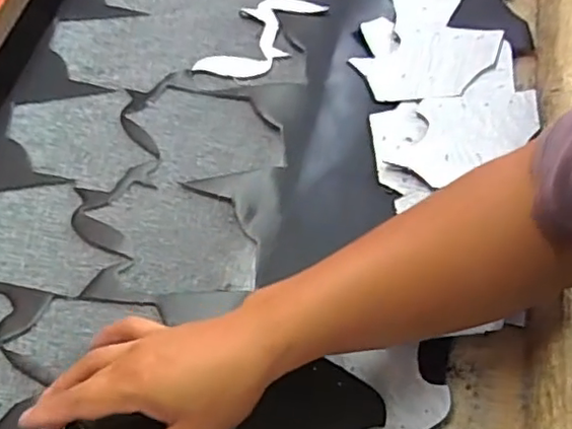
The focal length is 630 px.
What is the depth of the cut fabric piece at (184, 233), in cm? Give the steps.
Edges: (91, 214), (235, 214)
True size ≈ 11.3 cm
Apparent size = 235 - 91 = 144 px
Depth = focal length × true size / apparent size = 630 × 11.3 / 144 = 49.4 cm
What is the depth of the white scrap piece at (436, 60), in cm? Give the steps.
Edges: (351, 58), (481, 72)
True size ≈ 12.4 cm
Apparent size = √((481 - 351)² + (72 - 58)²) = 131 px
Depth = focal length × true size / apparent size = 630 × 12.4 / 131 = 59.6 cm
